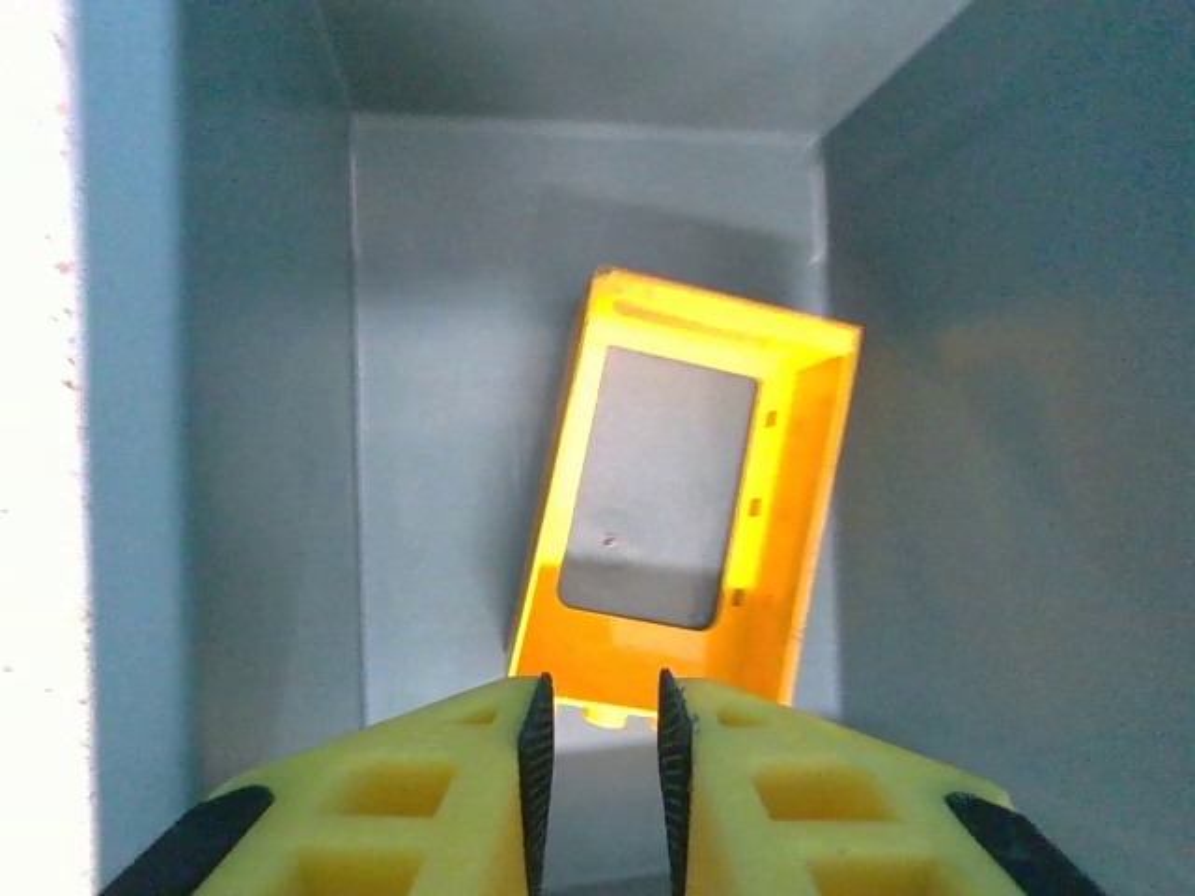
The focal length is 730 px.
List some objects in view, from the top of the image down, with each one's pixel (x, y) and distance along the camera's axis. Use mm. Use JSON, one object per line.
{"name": "gray plastic bin", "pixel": [342, 254], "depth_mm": 170}
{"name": "yellow plastic case", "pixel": [803, 366], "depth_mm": 190}

